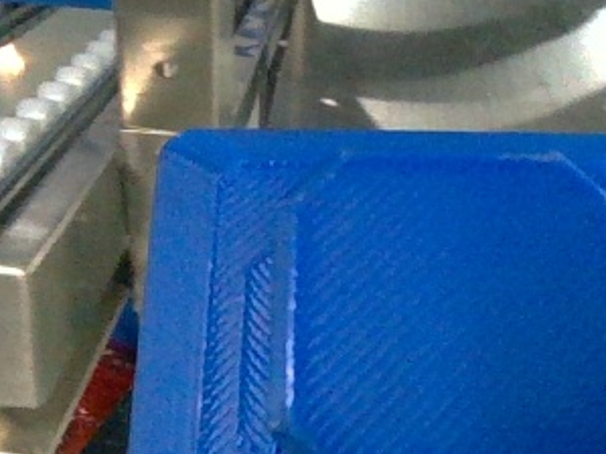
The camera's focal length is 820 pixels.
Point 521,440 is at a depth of 6.1 cm.
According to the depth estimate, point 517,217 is 6.6 cm from the camera.
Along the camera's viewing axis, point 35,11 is 82.9 cm out.
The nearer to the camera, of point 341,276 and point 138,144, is point 341,276.
